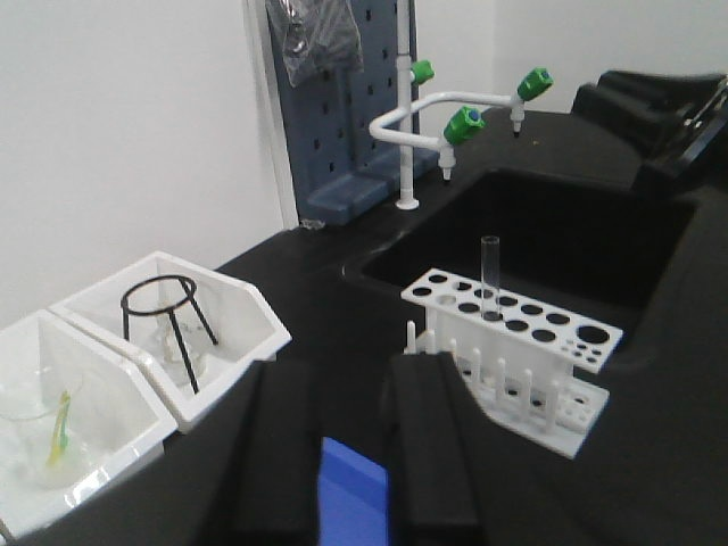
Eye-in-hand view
Looking through the camera, the black sink at [546, 233] is about 1134 mm away.
Of the green-capped faucet at [462, 120] and the blue tray at [352, 494], the one nearer the lens is the blue tray.
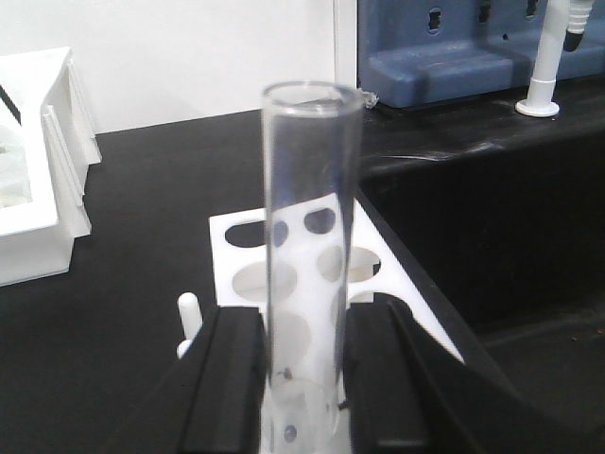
Looking through the camera, the test tube at [307, 237] is about 99 mm away.
Of pixel [433, 402] and pixel [41, 269], the one nearer the lens is pixel [433, 402].
